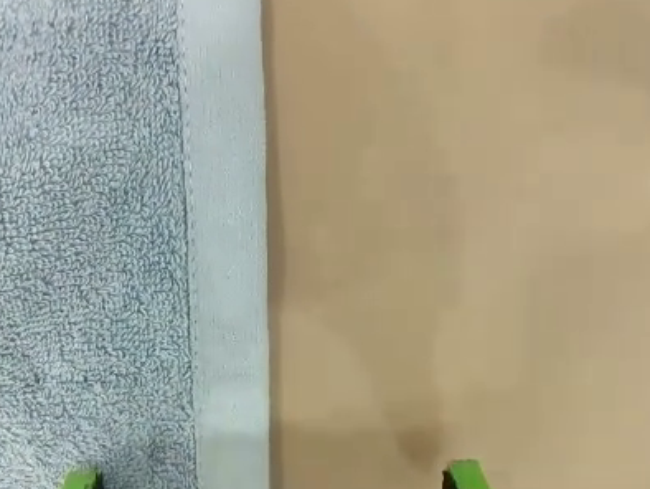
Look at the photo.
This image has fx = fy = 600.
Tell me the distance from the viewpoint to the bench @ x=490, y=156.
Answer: 0.140 meters.
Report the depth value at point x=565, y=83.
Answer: 0.139 meters.
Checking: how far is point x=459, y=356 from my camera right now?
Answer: 0.147 meters.
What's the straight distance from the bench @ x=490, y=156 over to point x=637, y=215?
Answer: 0.047 meters.
